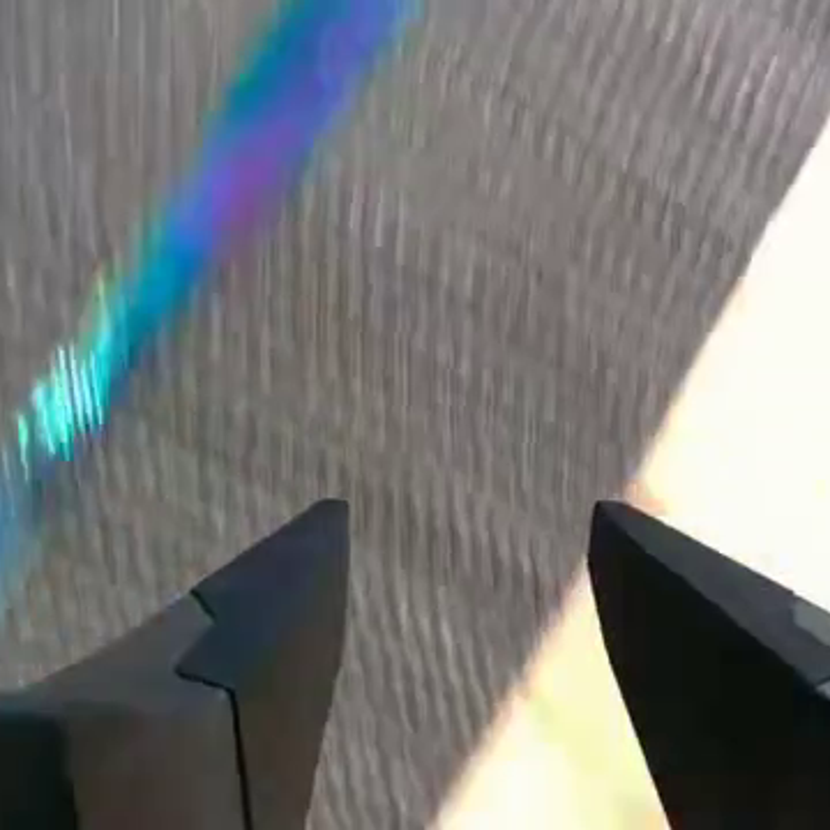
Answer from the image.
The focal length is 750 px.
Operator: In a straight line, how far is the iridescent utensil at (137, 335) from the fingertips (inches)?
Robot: 3.3
